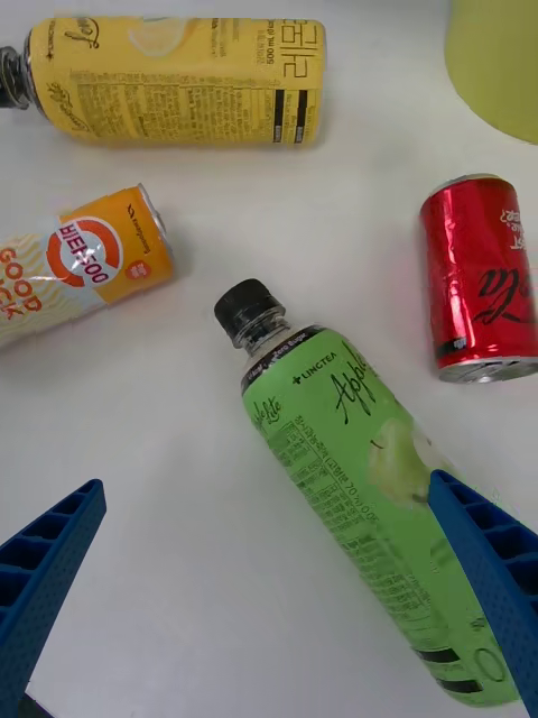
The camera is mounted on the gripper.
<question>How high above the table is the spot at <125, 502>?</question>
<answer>0 mm</answer>
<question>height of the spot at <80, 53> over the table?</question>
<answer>62 mm</answer>
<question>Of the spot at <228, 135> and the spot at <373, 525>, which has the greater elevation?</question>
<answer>the spot at <373, 525></answer>
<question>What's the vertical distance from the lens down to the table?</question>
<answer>249 mm</answer>
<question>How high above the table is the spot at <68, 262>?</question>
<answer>50 mm</answer>
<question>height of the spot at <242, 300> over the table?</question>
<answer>46 mm</answer>
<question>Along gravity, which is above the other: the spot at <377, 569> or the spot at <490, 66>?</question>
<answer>the spot at <377, 569></answer>
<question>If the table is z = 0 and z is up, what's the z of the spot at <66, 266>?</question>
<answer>50 mm</answer>
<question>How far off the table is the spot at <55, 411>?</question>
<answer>0 mm</answer>
